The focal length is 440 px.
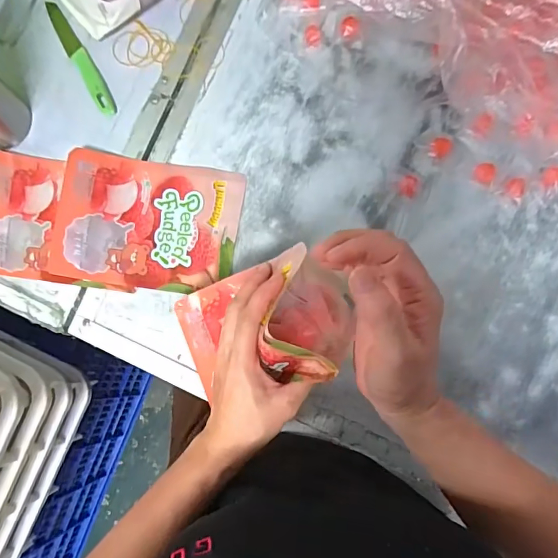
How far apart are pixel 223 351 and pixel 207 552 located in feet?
0.528

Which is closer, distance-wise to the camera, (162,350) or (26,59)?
(162,350)

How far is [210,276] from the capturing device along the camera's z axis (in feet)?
1.744

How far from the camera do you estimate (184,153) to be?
1.882 ft

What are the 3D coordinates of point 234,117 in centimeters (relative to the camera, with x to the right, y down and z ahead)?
(-5.8, -19.5, 57.8)

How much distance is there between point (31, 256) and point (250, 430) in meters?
0.392

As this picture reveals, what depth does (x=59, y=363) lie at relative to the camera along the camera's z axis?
697mm

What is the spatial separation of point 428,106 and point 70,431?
69.6 cm

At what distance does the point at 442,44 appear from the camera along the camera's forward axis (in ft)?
1.573

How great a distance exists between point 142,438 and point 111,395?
0.787 feet

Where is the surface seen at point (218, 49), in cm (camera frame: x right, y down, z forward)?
(-7.9, -28.2, 59.5)

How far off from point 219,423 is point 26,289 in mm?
351

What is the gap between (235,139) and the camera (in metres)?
0.573

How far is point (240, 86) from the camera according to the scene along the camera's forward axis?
585 millimetres

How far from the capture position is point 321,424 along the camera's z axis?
1.606ft

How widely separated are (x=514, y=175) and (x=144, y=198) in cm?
42.7

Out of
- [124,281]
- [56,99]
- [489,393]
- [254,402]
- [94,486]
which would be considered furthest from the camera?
[94,486]

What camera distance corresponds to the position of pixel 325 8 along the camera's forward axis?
1.899 ft

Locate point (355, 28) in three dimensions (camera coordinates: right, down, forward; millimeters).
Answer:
(87, -289, 571)

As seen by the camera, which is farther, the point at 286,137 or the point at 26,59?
the point at 26,59

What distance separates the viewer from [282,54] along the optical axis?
1.926 feet

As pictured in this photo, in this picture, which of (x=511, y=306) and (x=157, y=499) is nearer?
(x=157, y=499)

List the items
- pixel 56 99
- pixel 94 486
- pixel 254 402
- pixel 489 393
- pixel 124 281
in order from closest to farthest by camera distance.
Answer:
1. pixel 254 402
2. pixel 489 393
3. pixel 124 281
4. pixel 56 99
5. pixel 94 486
